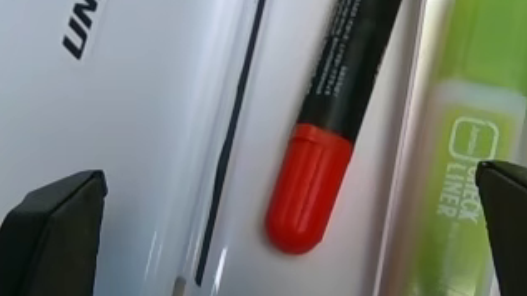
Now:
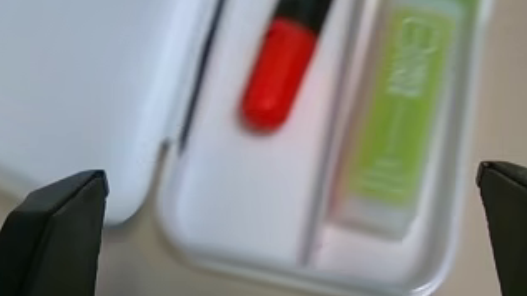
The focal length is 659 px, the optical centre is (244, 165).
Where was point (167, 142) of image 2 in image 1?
[180, 280]
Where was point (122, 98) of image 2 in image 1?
[126, 235]
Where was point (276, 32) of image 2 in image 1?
[304, 139]
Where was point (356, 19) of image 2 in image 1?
[398, 112]
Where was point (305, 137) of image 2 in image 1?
[341, 264]
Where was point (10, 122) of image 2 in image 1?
out of view
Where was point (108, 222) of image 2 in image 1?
out of view
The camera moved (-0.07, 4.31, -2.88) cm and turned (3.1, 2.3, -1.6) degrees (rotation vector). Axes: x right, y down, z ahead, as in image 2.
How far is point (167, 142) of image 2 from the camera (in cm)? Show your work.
In image 1: (180, 280)
Lens distortion: small
With the camera's turn undone = (180, 280) rotated by (-3.1, -2.3, 1.6) degrees = (149, 316)
Parallax in y = 316 − 142 = 174 px
Pixels from centre = 316 − 165 = 151 px
Depth = (focal length × move down − pixels from centre × move ahead) ÷ parallax = (659 × 4.31 − 151 × (-2.88)) ÷ 174 = (2840.29 − (-434.88)) ÷ 174 = 3275.17 ÷ 174 = 18.8 cm
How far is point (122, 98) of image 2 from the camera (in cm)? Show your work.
In image 1: (126, 235)
Lens distortion: small
With the camera's turn undone = (126, 235) rotated by (-3.1, -2.3, 1.6) degrees = (95, 268)
Parallax in y = 268 − 98 = 170 px
Pixels from centre = 268 − 165 = 103 px
Depth = (focal length × move down − pixels from centre × move ahead) ÷ parallax = (659 × 4.31 − 103 × (-2.88)) ÷ 170 = (2840.29 − (-296.64)) ÷ 170 = 3136.93 ÷ 170 = 18.5 cm
